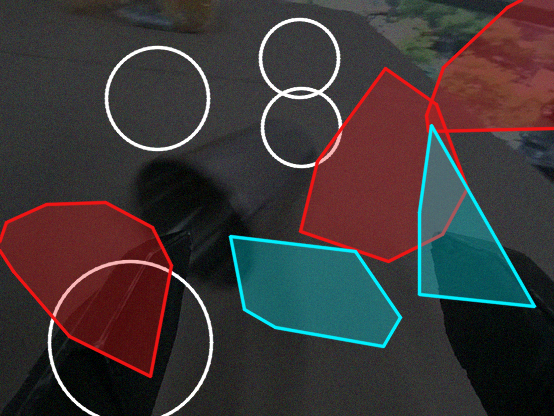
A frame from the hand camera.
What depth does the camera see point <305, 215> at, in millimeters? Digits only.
195

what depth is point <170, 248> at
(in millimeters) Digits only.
85

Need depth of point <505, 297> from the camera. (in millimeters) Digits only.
68

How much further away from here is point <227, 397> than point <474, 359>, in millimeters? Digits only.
41

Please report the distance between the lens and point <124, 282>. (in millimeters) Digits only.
67

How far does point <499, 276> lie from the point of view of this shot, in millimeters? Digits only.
70

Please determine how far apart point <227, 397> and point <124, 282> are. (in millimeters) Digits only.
73

